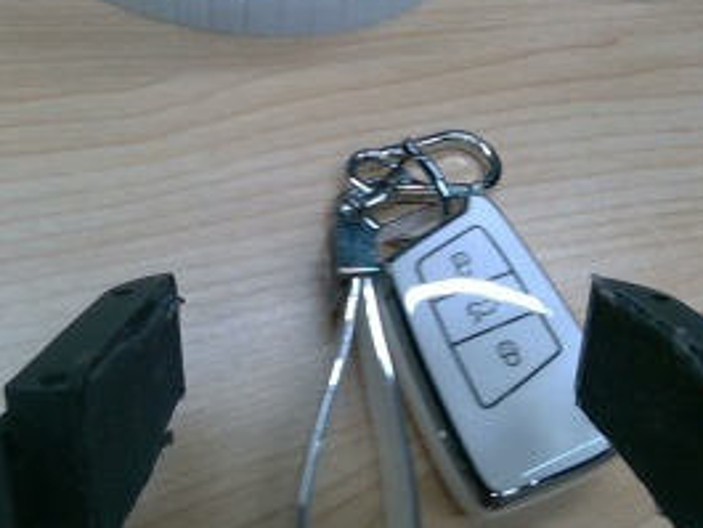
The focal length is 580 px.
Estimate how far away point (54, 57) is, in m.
0.16
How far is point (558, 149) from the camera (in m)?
0.17
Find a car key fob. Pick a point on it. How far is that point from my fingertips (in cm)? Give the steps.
Where the fingertips would meet: pixel (375, 317), depth ≈ 11.4 cm
Car key fob: pixel (484, 332), depth ≈ 11.8 cm
Ahead = object depth - fingertip depth = 11.8 - 11.4 = 0.4 cm
Right of the fingertips ≈ 2.3 cm
Down from the fingertips ≈ 0.4 cm
Straight-line distance = √(ahead² + right² + down²) = √(0.4² + 2.3² + 0.4²) = 2.4 cm
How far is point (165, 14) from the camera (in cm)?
17.0
